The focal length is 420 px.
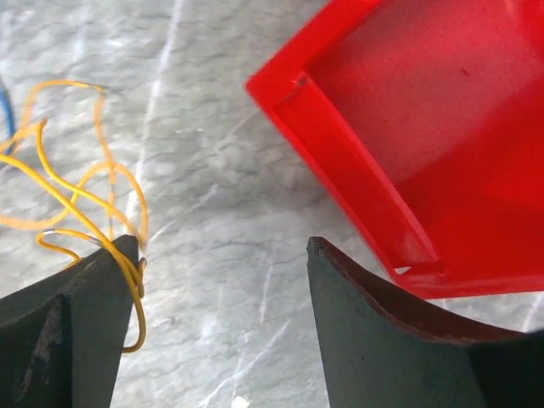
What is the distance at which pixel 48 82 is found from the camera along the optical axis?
18.9 centimetres

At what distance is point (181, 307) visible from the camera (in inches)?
8.50

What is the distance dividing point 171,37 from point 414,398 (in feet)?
0.59

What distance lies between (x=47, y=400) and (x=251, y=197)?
0.465 feet

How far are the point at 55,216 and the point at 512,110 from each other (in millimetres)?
231

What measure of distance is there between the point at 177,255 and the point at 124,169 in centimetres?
5.1

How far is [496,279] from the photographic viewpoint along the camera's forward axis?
6.12 inches

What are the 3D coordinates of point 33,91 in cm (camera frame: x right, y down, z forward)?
(-11.4, -5.4, 18.9)

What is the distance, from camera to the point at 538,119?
0.21 metres

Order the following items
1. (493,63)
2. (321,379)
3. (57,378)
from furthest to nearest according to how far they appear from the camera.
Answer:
(321,379) > (493,63) > (57,378)

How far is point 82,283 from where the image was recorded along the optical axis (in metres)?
0.09

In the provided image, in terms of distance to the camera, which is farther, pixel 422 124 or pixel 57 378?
pixel 422 124

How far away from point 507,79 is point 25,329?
0.22 meters

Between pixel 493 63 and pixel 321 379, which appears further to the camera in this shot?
pixel 321 379

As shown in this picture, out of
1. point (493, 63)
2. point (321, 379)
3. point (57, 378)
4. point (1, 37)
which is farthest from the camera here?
point (321, 379)

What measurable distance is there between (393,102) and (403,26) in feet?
0.12

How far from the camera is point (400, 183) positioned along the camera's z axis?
214 millimetres

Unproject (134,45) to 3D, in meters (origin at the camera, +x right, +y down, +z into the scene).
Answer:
(-0.065, -0.074, 0.190)

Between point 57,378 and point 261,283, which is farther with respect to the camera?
point 261,283

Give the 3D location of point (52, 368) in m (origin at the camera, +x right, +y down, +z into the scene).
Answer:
(-0.042, 0.032, 0.078)

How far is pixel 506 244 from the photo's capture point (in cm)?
17.0

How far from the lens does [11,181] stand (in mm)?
195

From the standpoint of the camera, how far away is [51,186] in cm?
19.8
